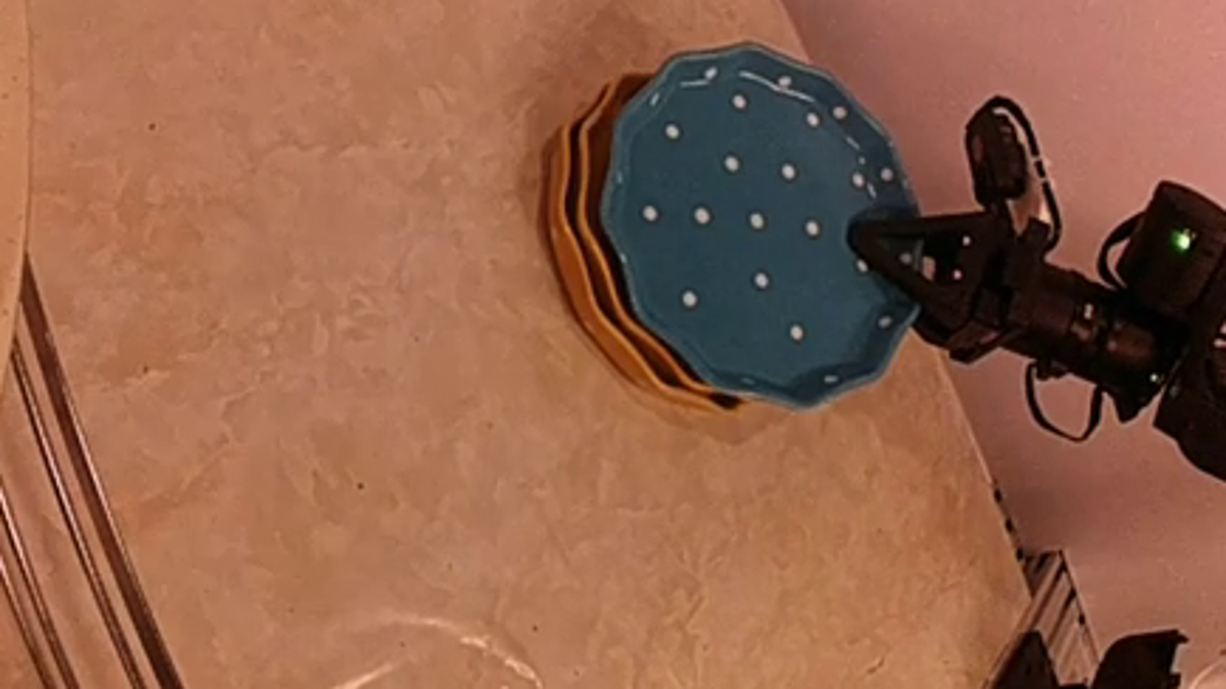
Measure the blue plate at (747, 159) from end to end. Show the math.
Physical span ≈ 19.4 cm
Edge pixels: (635, 98), (891, 354)
Apparent span = √((891 - 635)² + (354 - 98)²) = 362 px
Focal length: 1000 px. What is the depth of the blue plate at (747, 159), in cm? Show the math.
Depth = focal length × physical span / apparent span = 1000 × 19.4 / 362 = 53.6 cm
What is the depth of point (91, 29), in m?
0.337
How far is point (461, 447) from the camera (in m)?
0.426
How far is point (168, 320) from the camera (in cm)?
34.0
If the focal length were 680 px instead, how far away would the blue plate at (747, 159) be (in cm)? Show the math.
Depth = focal length × physical span / apparent span = 680 × 19.4 / 362 = 36.4 cm
